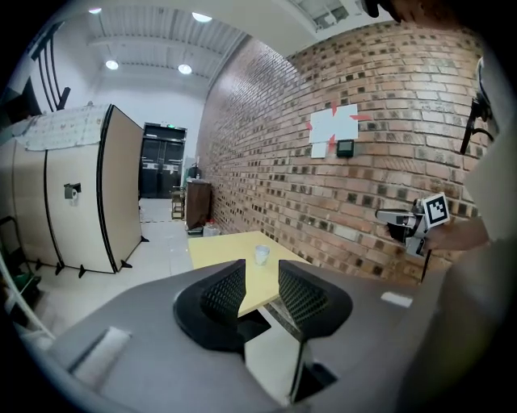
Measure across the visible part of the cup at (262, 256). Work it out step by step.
Physical span ≈ 10.7 cm
Edge pixels: (262, 245), (262, 265)
Span in pixels = 265 - 245 = 20 px
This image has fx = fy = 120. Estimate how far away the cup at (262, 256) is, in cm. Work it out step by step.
Depth = focal length · physical span / span in pixels = 120 · 10.7 / 20 = 64.2 cm
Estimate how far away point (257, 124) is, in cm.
115.5
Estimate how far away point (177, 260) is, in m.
1.43
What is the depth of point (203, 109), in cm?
441.6
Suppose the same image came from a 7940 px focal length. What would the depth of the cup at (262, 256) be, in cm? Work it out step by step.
Depth = focal length · physical span / span in pixels = 7940 · 10.7 / 20 = 4247.9 cm
